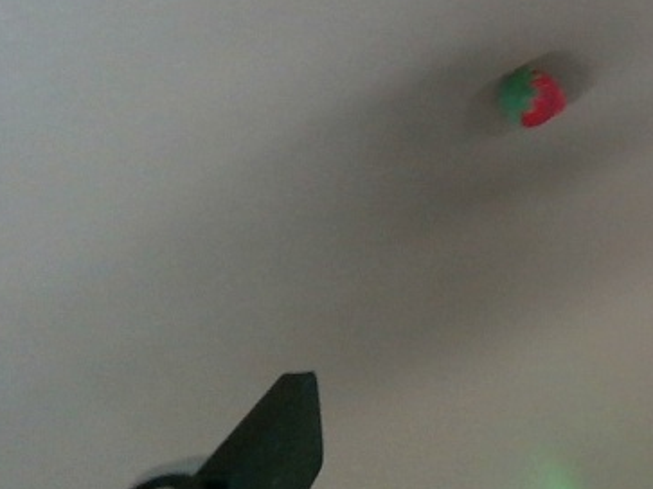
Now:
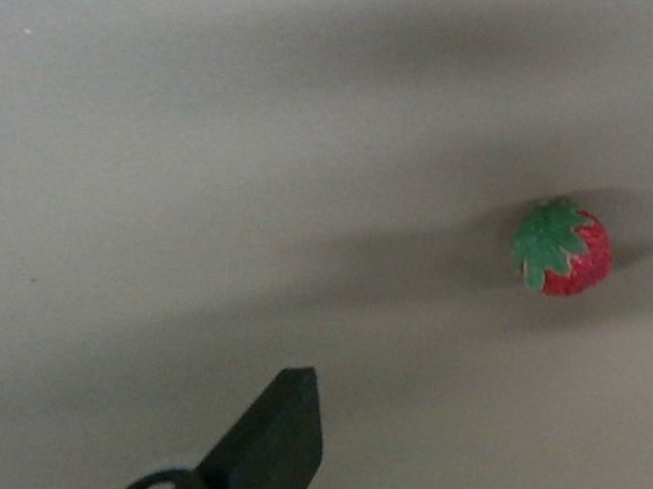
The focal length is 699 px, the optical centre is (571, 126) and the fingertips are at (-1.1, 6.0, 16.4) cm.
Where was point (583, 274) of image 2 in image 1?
[546, 108]
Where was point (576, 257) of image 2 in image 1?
[537, 99]
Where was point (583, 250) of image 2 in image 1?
[539, 94]
